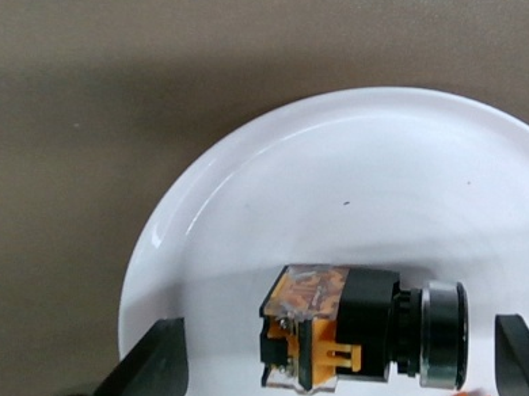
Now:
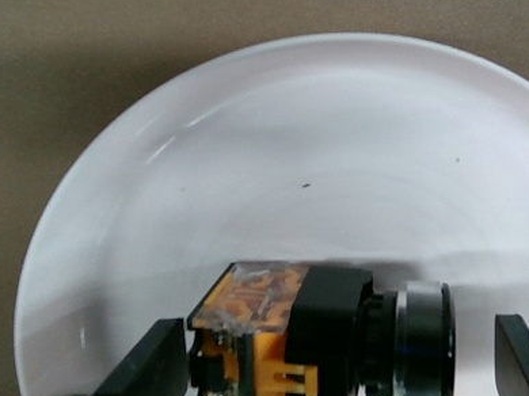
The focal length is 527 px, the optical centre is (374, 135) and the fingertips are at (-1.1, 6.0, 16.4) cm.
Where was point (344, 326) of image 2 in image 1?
[381, 315]
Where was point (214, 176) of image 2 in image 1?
[272, 196]
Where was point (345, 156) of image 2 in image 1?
[377, 180]
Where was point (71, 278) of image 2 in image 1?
[159, 277]
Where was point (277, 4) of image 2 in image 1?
[325, 58]
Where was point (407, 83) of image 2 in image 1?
[428, 123]
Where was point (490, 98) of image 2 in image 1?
[495, 135]
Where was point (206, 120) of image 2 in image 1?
[266, 152]
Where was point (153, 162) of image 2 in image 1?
[224, 185]
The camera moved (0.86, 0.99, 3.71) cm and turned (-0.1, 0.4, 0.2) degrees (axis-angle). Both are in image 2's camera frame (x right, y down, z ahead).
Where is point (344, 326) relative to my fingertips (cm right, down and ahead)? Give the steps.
Match in image 1: (381, 315)
Lens distortion: small
Without the rotation = (381, 315) rotated by (0.1, -0.4, -0.2) degrees = (378, 314)
Shift in x = 378 − 344 = 34 px
Pixels from centre = 378 − 374 = 4 px
Depth = (focal length × move right − pixels from centre × move ahead) / shift = (527 × 0.86 − 4 × 3.71) / 34 = (453.22 − 14.84) / 34 = 438.38 / 34 = 12.9 cm
Right of the camera = (x − centre x) × depth / focal length = (344 − 374) × 12.9 / 527 = -0.7 cm
Down from the camera = (y − centre y) × depth / focal length = (326 − 135) × 12.9 / 527 = 4.7 cm
Offset = (right, down, depth) − fingertips = (-0.7, 4.7, 12.9) − (-1.1, 6.0, 16.4) = (0.4, -1.3, -3.5) cm
Between the fingers? maybe
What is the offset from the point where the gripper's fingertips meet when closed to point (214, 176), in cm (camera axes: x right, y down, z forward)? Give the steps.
Match in image 1: (272, 196)
Lens distortion: small
Without the rotation = (272, 196) rotated by (0.1, -0.4, -0.2) degrees = (268, 196)
Shift in x = 268 − 214 = 54 px
Pixels from centre = 268 − 374 = -106 px
Depth = (focal length × move right − pixels from centre × move ahead) / shift = (527 × 0.86 − (-106) × 3.71) / 54 = (453.22 − (-393.26)) / 54 = 846.48 / 54 = 15.7 cm
Right of the camera = (x − centre x) × depth / focal length = (214 − 374) × 15.7 / 527 = -4.8 cm
Down from the camera = (y − centre y) × depth / focal length = (176 − 135) × 15.7 / 527 = 1.2 cm
Offset = (right, down, depth) − fingertips = (-4.8, 1.2, 15.7) − (-1.1, 6.0, 16.4) = (-3.7, -4.8, -0.7) cm
Between the fingers? no
